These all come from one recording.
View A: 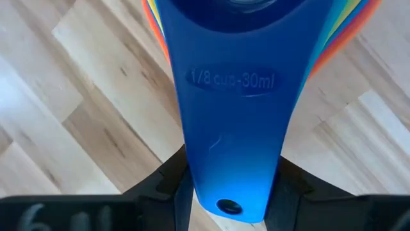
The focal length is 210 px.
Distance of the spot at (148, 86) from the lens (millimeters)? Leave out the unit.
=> 142
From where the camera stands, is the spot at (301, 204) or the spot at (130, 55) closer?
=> spot at (301, 204)
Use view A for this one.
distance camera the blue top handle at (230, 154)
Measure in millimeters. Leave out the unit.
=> 71
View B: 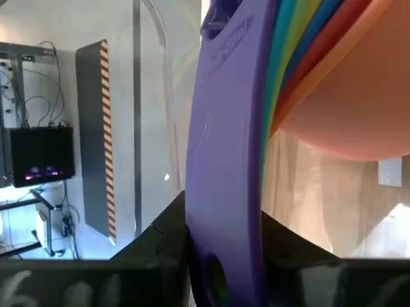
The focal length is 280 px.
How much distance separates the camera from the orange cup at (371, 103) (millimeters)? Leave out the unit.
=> 99
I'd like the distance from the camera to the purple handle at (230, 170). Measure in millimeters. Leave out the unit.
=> 60
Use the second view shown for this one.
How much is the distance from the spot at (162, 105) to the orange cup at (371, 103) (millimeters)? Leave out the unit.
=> 1552
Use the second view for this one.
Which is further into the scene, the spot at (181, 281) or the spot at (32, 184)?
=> spot at (32, 184)
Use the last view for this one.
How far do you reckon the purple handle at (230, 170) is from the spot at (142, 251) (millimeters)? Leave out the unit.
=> 27
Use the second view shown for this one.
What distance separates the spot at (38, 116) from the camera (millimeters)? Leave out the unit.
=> 2526
